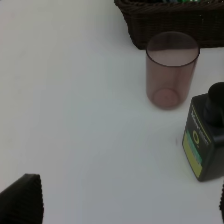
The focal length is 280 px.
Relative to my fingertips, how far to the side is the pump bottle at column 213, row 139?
right 8.1 cm

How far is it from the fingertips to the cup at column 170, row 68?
23.2 cm

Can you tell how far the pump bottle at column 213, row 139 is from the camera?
26.9 cm

